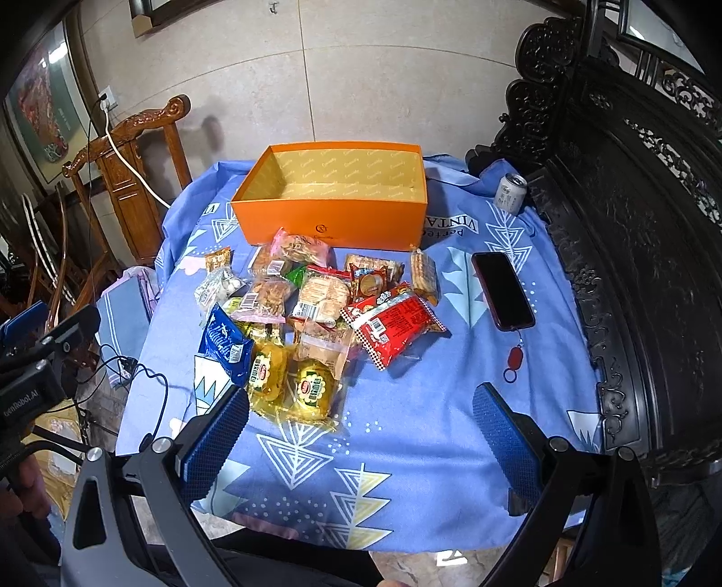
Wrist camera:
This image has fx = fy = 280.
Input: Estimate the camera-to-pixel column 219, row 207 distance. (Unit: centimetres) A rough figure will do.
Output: approximately 61 centimetres
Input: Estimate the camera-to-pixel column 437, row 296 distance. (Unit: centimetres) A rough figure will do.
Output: approximately 44 centimetres
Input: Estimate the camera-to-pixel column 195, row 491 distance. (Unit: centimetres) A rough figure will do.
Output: approximately 6 centimetres
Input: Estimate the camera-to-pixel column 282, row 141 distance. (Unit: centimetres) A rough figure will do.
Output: approximately 63 centimetres
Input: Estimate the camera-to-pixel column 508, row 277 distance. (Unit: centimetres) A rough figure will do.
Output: approximately 46 centimetres
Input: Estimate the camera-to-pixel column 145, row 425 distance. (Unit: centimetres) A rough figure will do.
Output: approximately 33 centimetres
